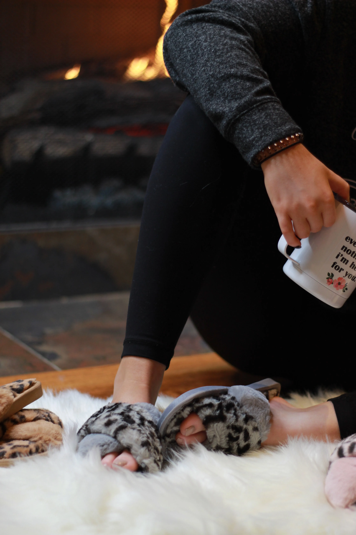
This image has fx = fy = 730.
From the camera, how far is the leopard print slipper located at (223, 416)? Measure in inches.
41 inches.
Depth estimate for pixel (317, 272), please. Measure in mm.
The camera is 1043 millimetres from pixel (317, 272).
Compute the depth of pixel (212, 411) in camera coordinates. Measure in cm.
103 centimetres from the camera.
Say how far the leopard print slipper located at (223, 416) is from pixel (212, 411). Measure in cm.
About 2 centimetres, straight-line.
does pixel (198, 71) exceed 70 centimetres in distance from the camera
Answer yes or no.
Yes
